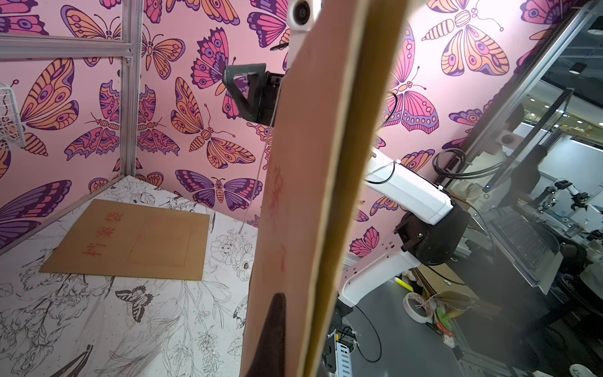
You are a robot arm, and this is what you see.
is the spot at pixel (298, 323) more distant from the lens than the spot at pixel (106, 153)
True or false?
False

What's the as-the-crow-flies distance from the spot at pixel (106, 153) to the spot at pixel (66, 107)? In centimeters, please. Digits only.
20.4

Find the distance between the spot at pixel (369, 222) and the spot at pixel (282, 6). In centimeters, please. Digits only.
69.7

